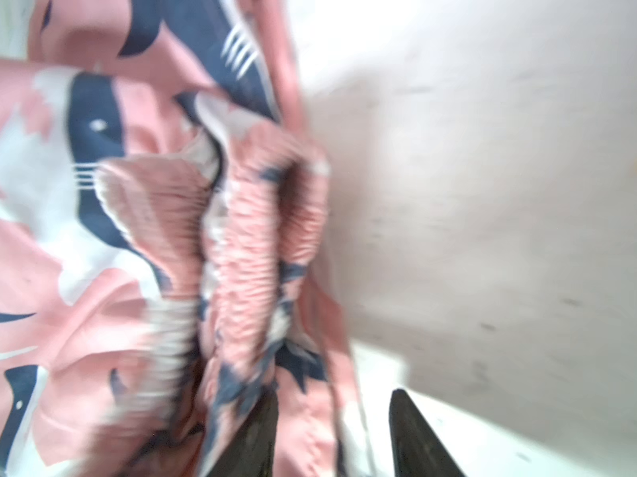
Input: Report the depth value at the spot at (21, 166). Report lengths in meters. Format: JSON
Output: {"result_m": 0.102}
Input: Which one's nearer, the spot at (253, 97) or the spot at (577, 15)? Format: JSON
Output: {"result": "spot at (577, 15)"}
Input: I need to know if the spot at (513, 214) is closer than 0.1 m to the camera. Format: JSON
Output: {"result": true}
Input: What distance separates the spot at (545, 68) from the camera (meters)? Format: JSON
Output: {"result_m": 0.069}
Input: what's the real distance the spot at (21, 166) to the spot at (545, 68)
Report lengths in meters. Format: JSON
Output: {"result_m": 0.168}
